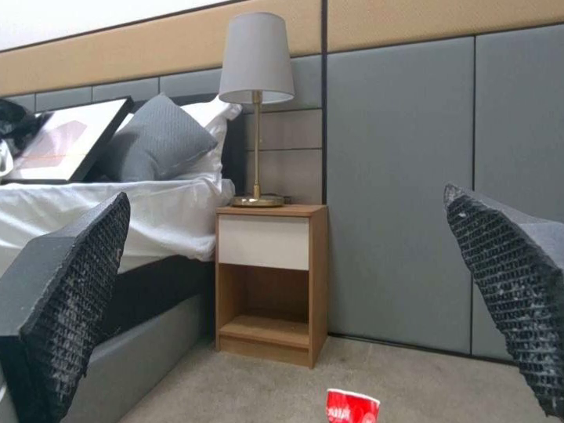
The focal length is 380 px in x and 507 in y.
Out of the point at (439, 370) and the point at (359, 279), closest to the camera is the point at (439, 370).
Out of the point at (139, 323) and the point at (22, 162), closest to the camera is the point at (139, 323).
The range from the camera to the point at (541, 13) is 1.31 m.
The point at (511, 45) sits 1.32 m from the camera.
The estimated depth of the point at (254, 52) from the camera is 1.49 m.
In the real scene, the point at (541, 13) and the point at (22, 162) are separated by 1.93 m, point to point.
